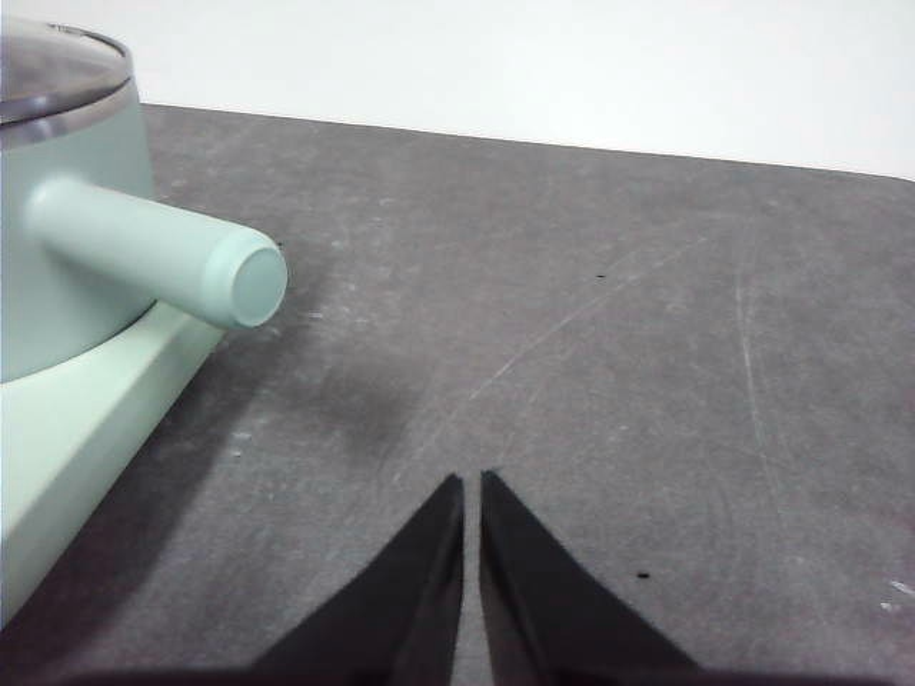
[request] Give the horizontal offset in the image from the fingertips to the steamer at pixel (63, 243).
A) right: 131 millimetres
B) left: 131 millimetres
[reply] B
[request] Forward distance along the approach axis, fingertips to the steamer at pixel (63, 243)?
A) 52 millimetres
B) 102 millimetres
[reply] B
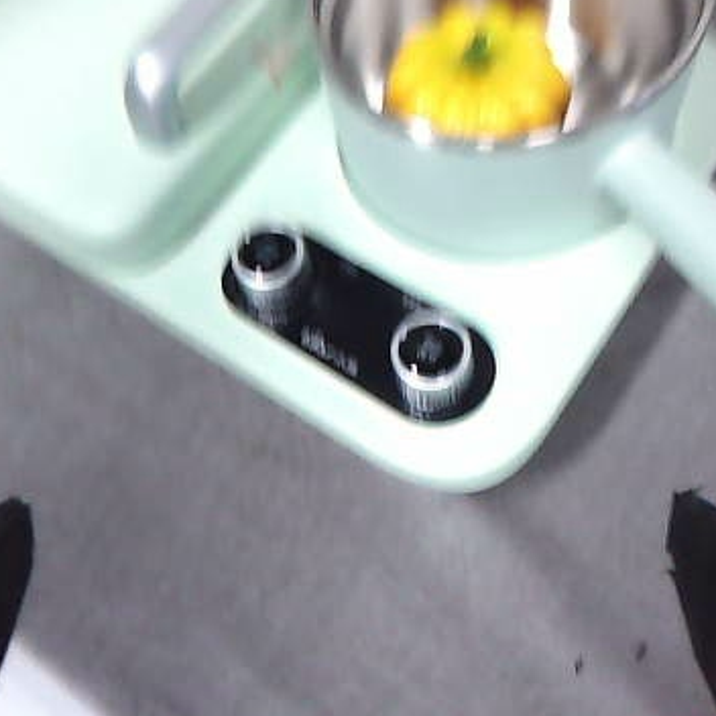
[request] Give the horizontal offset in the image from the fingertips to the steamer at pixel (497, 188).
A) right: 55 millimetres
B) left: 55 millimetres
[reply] A
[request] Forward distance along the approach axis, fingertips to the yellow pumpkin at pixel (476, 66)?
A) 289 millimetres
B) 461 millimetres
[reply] A
